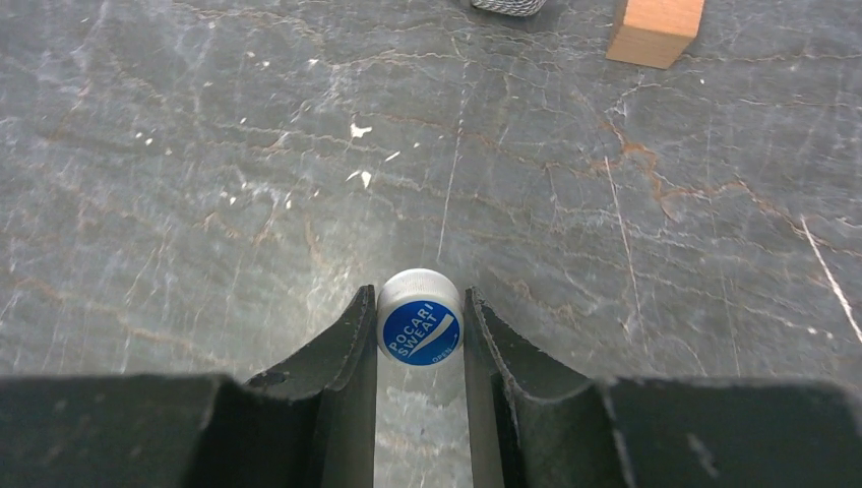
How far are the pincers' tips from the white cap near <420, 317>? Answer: about 1.9 cm
